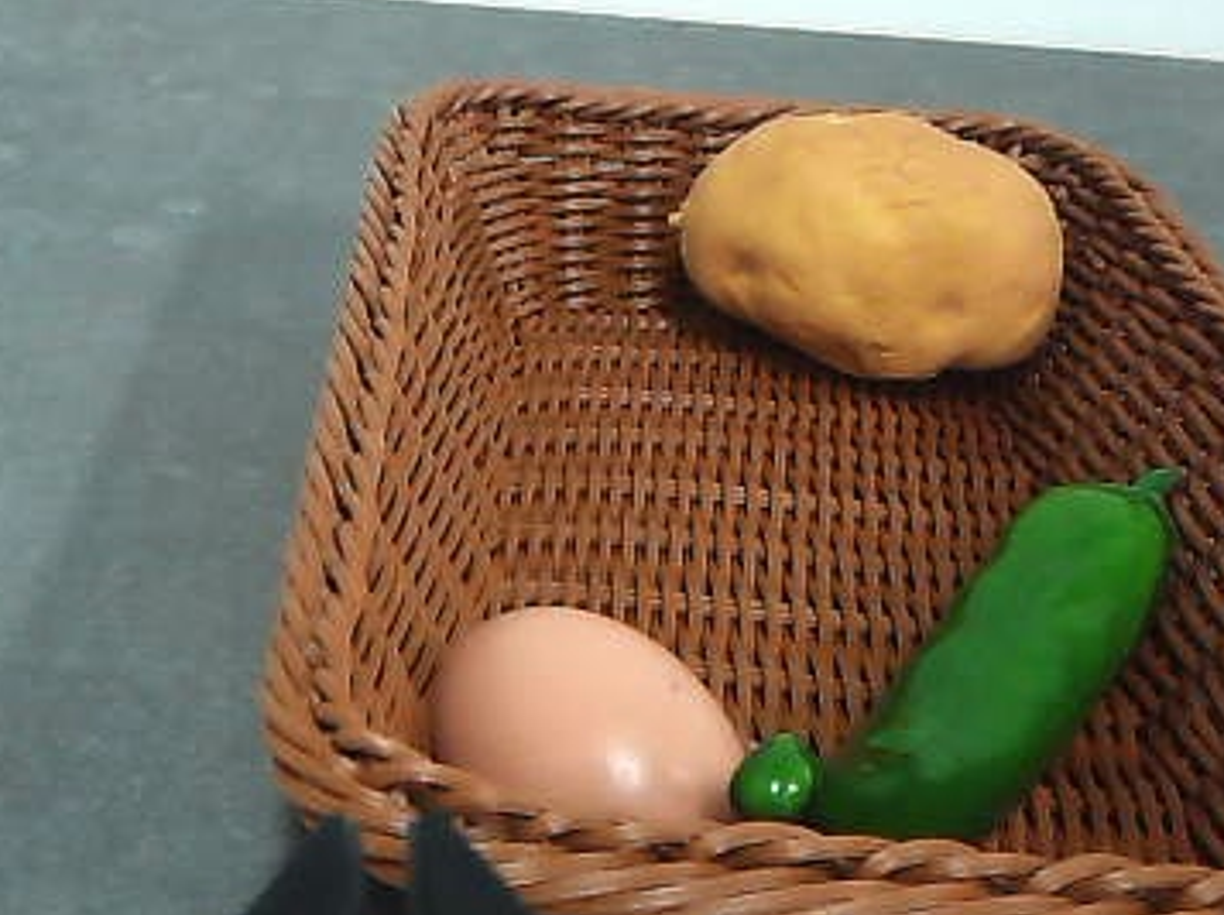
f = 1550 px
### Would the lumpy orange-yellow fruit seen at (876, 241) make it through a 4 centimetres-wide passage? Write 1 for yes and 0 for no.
0

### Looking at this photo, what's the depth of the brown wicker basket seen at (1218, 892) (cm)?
approx. 19.6 centimetres

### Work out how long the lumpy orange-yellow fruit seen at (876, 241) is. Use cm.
approx. 9.2 centimetres

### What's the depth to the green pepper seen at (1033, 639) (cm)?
approx. 27.7 centimetres

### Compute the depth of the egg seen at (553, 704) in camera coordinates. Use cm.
approx. 24.3 centimetres

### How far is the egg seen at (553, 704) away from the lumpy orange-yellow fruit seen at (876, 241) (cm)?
approx. 18.2 centimetres

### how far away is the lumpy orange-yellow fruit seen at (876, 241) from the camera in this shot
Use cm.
approx. 37.1 centimetres

